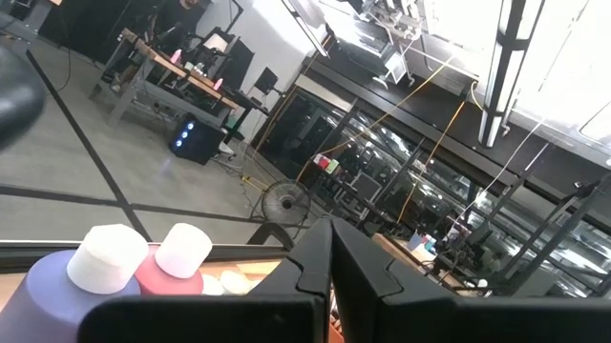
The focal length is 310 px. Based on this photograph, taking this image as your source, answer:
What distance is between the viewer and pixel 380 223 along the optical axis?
12.259 feet

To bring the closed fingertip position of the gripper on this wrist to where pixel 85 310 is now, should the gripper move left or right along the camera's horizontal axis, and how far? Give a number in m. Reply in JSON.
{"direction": "left", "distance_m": 0.105}

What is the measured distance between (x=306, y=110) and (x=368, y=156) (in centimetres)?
126.7

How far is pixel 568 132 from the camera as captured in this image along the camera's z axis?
125.63 inches

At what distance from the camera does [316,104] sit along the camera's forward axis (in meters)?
4.865

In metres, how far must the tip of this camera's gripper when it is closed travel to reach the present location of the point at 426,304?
0.064

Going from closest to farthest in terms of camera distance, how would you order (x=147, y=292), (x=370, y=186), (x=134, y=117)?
1. (x=147, y=292)
2. (x=134, y=117)
3. (x=370, y=186)

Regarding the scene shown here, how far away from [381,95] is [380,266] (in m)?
4.730

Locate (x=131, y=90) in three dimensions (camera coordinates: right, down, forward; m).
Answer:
(-1.649, -0.792, 2.873)

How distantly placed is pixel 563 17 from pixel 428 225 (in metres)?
2.328

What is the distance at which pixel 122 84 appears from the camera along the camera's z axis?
304.5cm

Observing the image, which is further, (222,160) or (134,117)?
(222,160)

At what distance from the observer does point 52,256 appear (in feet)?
0.478

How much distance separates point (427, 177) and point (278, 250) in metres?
3.739

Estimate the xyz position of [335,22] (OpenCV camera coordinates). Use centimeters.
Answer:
(39.8, -216.2, 437.0)

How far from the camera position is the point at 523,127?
3.635 metres

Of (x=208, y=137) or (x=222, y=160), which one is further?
(x=222, y=160)

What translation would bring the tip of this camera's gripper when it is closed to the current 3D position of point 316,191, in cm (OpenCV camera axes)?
(11.7, 21.6, 428.6)

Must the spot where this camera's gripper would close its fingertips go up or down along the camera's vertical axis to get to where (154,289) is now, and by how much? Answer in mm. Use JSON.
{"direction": "down", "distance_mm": 44}

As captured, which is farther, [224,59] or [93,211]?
[224,59]

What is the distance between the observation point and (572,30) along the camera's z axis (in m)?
2.271

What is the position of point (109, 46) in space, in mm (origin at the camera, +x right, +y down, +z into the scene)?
(-2334, -1513, 3605)

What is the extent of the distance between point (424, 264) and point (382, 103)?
300.2 centimetres

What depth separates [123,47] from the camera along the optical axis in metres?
3.087

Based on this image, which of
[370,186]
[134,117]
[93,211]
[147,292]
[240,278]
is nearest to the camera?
[147,292]

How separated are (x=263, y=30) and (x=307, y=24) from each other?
0.623m

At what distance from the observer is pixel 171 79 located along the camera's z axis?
10.373 feet
